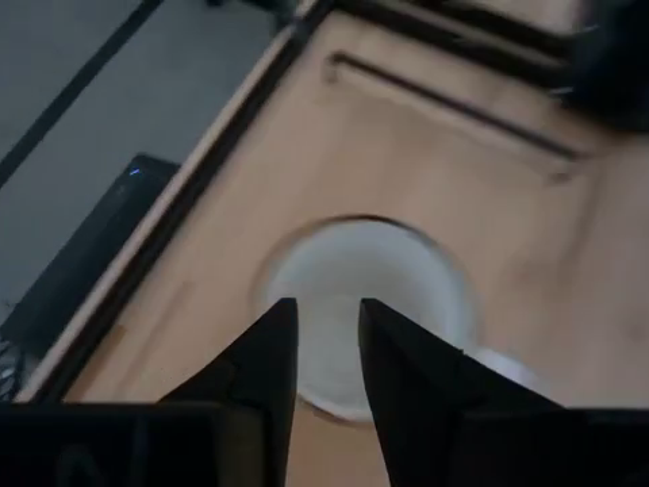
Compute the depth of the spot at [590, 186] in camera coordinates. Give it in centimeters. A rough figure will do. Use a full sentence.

The z-distance from the camera to the spot at [590, 186] is 52 cm.

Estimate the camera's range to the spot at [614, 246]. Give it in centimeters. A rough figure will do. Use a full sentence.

The distance from the camera to the spot at [614, 246] is 49 cm.

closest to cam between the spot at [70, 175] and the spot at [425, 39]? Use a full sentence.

Of the spot at [425, 39] and the spot at [70, 175], the one nearer the lens is the spot at [425, 39].

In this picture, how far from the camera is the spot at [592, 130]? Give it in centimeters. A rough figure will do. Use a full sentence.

From the viewpoint of this photo, the spot at [592, 130] is 55 cm away.

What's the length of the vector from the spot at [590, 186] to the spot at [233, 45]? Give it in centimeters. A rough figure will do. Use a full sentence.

Going straight from the spot at [590, 186] to the spot at [233, 45] covers 143 cm.

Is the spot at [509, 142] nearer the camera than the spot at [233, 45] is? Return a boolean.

True

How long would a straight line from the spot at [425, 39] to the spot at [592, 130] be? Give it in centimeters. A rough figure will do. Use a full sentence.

The spot at [425, 39] and the spot at [592, 130] are 24 cm apart.

